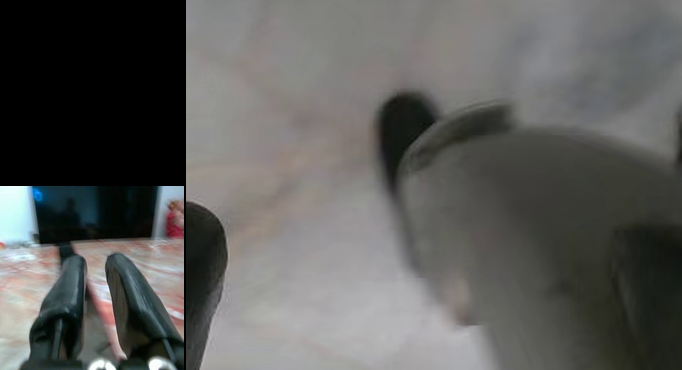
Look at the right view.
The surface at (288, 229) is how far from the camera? It's about 59.3 cm away.
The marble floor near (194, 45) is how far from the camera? It's about 55.7 cm away.
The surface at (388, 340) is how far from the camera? It's about 62.1 cm away.
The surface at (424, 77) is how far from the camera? It's about 58.6 cm away.
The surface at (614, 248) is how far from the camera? It's about 10.4 cm away.
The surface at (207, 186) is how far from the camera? It's about 57.9 cm away.
